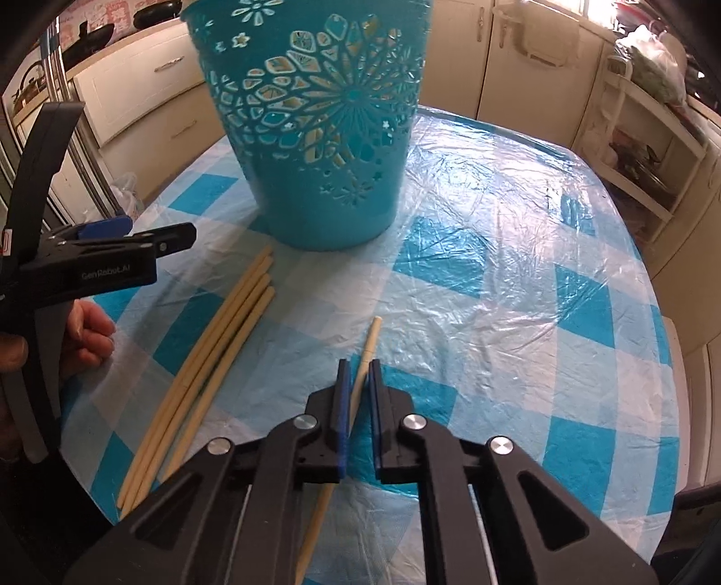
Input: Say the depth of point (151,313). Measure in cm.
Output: 14.8
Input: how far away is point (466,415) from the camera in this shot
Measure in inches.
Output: 4.6
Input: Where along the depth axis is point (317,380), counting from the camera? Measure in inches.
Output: 5.0
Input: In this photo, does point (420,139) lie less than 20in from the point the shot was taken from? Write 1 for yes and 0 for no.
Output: 1
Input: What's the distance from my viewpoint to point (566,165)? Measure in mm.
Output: 244
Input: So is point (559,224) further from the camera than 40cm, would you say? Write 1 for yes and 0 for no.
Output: 0
